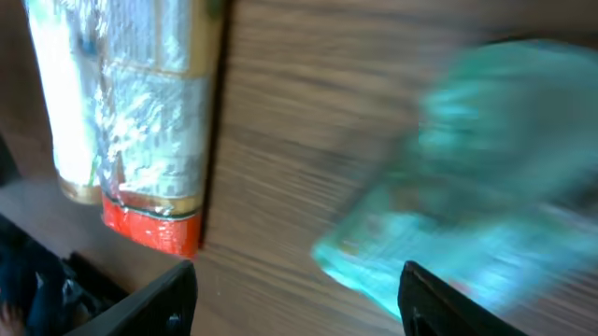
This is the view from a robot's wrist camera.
> Tell me whether the jaws would still fall short of the teal snack bar seen at (467, 216) once pushed 0.018 m along their axis. Return a boolean.
True
> Does the end effector have to travel left to line up with the teal snack bar seen at (467, 216)? Return a boolean.
False
